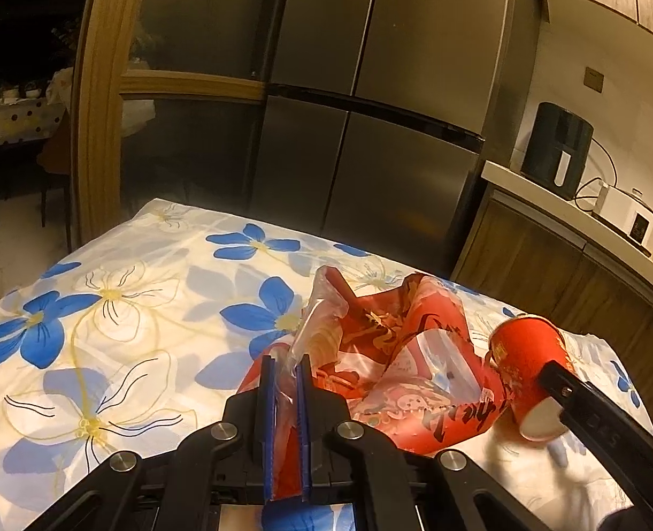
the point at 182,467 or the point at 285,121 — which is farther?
the point at 285,121

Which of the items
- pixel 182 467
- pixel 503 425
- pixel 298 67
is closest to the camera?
pixel 182 467

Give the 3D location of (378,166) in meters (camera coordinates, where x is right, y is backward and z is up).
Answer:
(0.139, -0.831, 0.257)

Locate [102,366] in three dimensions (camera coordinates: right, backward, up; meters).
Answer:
(-0.128, -0.152, -0.057)

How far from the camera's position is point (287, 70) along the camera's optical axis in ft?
3.017

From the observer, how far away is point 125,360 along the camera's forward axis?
6.42 inches

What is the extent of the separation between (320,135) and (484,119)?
1.533 ft

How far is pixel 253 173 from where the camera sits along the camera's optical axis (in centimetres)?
113.2

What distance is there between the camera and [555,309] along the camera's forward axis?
733mm

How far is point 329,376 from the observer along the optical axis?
0.116 meters

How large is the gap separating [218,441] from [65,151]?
155.6cm

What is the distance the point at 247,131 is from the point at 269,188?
0.250m

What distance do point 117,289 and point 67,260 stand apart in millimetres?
110

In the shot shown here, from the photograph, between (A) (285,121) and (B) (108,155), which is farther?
(A) (285,121)

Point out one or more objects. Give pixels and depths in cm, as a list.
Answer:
- red bag (401, 365): 11.6 cm

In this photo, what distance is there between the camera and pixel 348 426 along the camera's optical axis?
0.074 m

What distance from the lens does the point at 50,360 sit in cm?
13.8

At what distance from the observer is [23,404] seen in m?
0.107
